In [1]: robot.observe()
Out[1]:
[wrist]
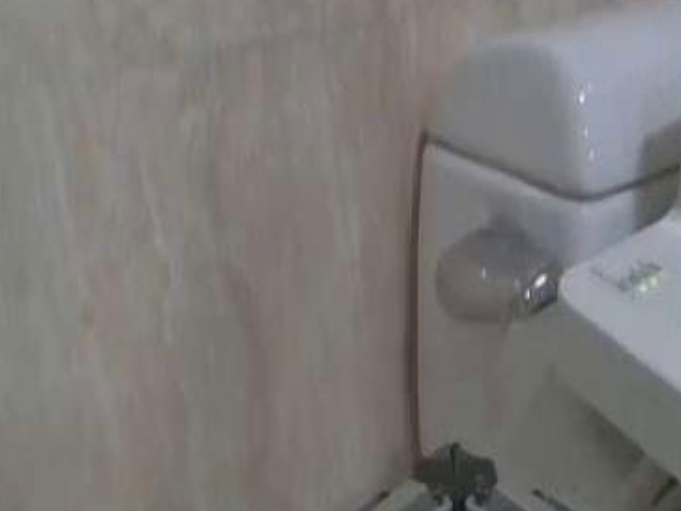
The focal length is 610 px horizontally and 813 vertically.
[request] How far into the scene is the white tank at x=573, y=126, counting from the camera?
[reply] about 324 millimeters
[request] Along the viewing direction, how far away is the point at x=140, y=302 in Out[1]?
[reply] about 410 millimeters
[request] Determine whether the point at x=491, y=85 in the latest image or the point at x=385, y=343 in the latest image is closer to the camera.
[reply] the point at x=491, y=85 in the latest image
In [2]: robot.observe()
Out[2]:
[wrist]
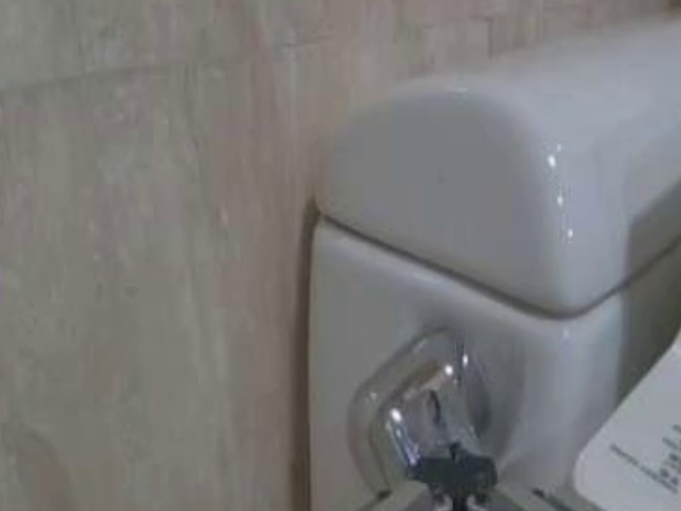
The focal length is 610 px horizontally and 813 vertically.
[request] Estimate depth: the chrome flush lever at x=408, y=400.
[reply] about 241 millimeters
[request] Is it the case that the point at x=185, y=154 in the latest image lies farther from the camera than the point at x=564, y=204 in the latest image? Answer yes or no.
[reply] yes
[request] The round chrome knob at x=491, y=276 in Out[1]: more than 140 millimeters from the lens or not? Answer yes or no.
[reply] yes
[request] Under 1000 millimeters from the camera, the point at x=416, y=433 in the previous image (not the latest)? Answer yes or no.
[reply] yes
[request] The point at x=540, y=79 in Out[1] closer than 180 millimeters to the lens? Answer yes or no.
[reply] no
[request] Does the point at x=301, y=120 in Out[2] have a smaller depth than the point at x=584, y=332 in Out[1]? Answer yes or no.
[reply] no
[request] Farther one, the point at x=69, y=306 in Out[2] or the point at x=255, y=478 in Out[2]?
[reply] the point at x=255, y=478 in Out[2]
